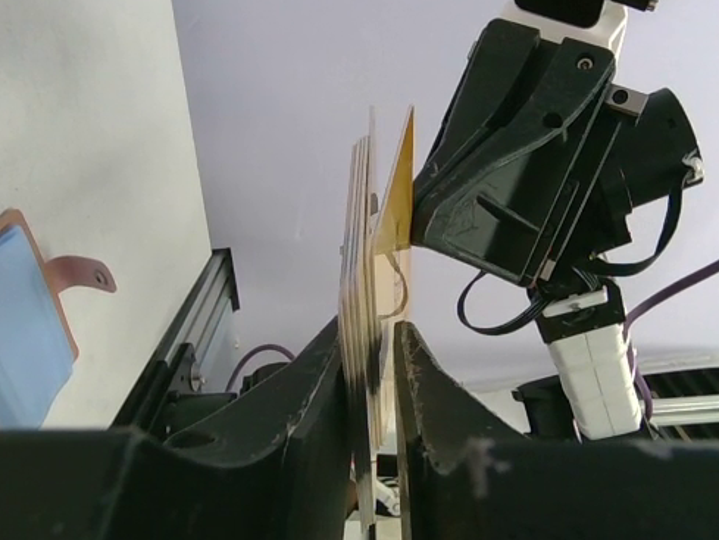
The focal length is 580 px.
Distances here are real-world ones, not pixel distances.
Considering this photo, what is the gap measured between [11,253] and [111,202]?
15.1 cm

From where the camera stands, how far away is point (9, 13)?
0.33 m

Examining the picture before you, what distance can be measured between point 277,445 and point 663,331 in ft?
3.33

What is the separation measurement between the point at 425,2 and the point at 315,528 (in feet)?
2.23

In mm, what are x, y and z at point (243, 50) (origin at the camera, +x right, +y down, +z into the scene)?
(-134, -254, 675)

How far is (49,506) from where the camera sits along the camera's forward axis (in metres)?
0.03

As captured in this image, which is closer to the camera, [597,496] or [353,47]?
[597,496]

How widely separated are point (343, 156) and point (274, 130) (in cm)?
9.2

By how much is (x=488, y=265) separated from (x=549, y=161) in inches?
1.93

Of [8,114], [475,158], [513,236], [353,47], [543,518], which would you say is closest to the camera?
[543,518]

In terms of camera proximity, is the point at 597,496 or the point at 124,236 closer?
the point at 597,496

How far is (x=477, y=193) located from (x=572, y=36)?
0.338 ft

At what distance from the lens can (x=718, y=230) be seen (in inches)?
33.16

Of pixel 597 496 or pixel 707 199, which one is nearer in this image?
pixel 597 496

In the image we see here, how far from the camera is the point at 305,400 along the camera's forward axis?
91mm

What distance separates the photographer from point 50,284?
34.5cm

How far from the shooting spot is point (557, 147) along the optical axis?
0.747ft

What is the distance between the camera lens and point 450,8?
0.67 metres

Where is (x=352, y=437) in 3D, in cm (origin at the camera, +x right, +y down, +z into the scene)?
(-0.1, 3.5, 12.2)

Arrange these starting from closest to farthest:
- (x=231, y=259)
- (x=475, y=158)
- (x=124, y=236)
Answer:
(x=475, y=158) < (x=124, y=236) < (x=231, y=259)

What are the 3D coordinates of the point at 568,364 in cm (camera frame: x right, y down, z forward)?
(15.8, 7.1, 42.9)

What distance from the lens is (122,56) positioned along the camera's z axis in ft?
1.58

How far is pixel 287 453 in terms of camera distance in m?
0.07
